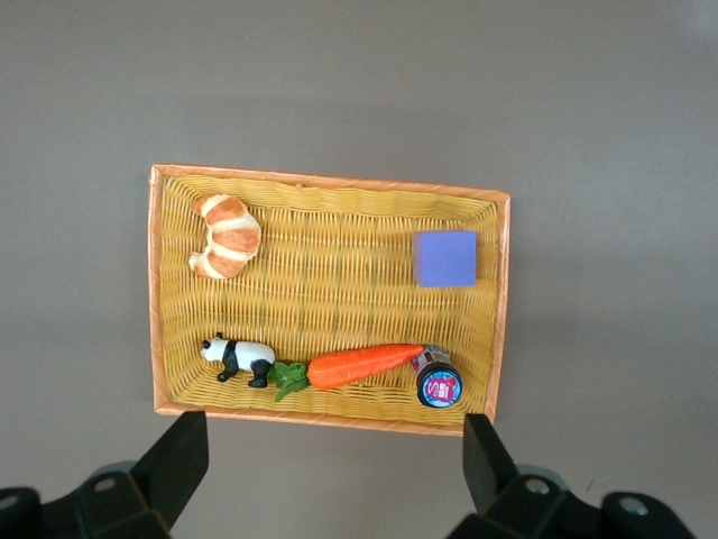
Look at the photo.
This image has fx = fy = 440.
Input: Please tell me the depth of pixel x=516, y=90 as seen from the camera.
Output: 52.2 cm
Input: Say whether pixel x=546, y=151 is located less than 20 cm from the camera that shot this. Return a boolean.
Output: False
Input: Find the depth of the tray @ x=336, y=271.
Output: 54.2 cm
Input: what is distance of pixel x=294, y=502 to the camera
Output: 57.9 cm
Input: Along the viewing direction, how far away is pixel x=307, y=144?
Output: 52.7 cm
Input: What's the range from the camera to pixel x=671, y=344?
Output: 55.9 cm
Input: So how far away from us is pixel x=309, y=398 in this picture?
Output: 52.9 cm
